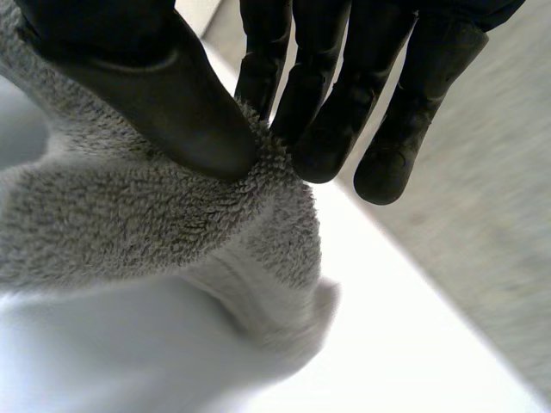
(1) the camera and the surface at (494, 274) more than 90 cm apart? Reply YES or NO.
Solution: NO
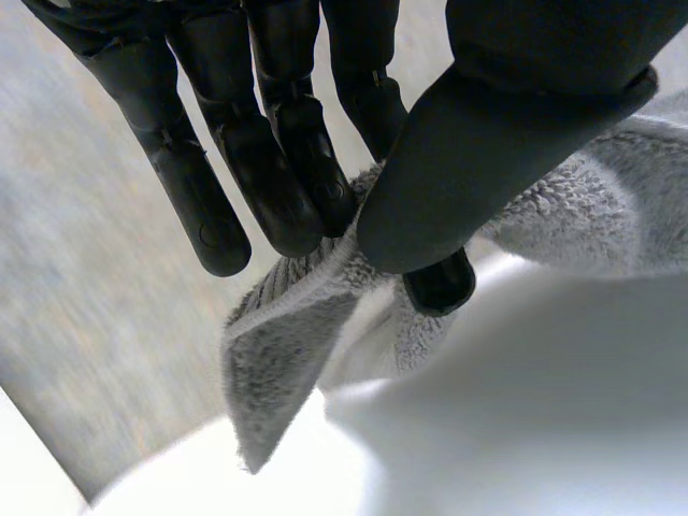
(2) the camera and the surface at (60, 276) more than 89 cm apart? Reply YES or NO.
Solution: NO
